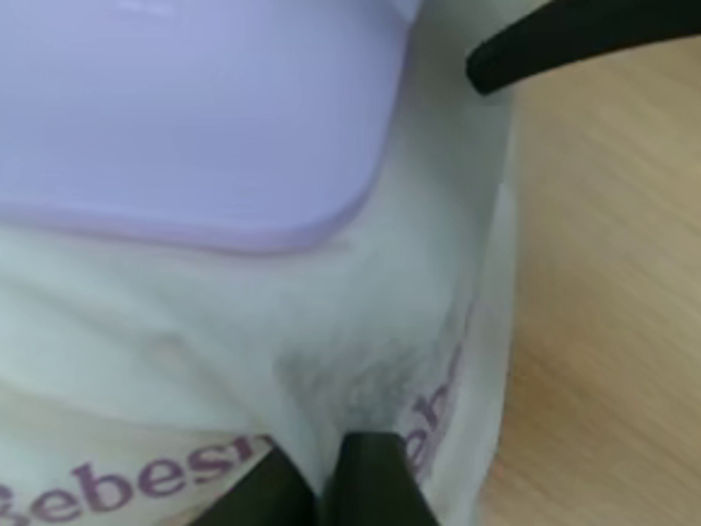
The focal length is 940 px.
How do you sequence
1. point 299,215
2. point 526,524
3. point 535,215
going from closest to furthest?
point 299,215, point 526,524, point 535,215

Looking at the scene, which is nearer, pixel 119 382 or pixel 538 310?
pixel 119 382

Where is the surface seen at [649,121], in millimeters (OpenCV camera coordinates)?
(80, -38, 245)

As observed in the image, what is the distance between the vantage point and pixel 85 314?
0.363 feet

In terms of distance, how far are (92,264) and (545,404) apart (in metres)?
0.14

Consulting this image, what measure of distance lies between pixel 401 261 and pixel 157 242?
0.03 m

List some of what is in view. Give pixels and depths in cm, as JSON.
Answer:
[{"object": "lilac lid", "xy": [126, 6], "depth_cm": 12.7}]

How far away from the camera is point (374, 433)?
0.392 feet

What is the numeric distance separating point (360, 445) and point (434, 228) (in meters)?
0.03

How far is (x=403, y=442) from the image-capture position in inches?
4.61

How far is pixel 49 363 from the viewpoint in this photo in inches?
4.40

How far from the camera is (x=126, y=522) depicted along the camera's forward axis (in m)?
0.12

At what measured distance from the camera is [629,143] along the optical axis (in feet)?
0.79

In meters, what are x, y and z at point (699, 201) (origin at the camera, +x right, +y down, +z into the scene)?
(0.092, -0.016, 0.238)

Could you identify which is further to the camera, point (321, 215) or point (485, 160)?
point (485, 160)

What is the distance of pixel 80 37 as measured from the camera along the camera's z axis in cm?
12.3

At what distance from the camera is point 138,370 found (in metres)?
0.11

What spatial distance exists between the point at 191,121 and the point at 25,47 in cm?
2.6
